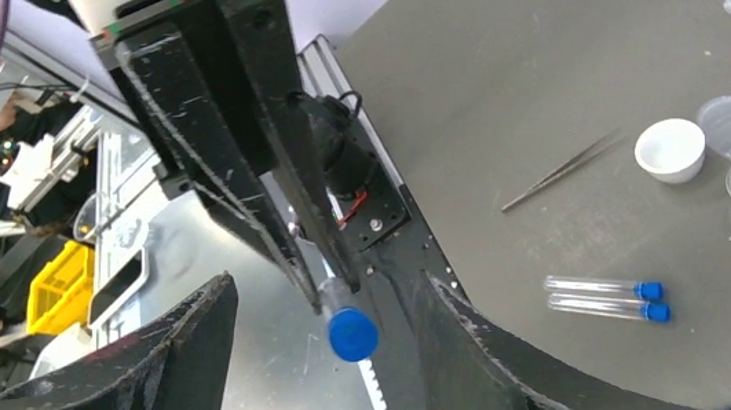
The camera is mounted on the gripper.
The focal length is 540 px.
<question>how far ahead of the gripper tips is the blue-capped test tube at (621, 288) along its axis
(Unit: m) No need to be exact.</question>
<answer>0.14 m</answer>
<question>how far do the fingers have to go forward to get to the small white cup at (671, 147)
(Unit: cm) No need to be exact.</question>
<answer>22 cm</answer>
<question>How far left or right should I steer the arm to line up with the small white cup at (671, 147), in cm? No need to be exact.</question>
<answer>right 26 cm</answer>
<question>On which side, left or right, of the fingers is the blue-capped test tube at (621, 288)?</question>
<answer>right</answer>
